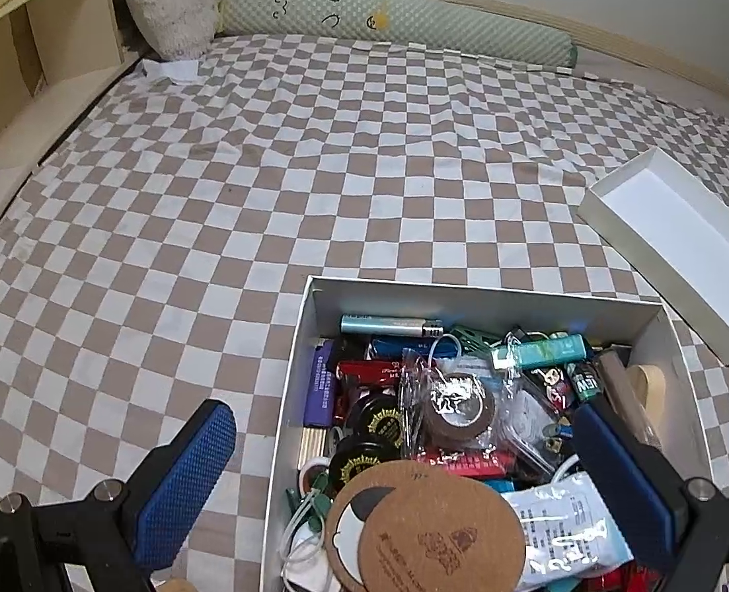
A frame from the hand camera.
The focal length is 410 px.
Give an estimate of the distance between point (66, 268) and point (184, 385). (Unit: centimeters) about 23.4 cm
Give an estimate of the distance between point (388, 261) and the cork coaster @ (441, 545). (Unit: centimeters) about 31.2 cm
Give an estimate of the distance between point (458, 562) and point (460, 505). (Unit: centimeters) about 3.6 cm
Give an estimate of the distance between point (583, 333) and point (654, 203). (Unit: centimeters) about 39.5 cm
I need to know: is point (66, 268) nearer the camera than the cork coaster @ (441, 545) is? no
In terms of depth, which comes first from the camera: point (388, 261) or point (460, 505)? point (460, 505)
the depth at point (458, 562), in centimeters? about 19.2 cm
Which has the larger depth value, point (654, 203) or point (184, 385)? point (654, 203)
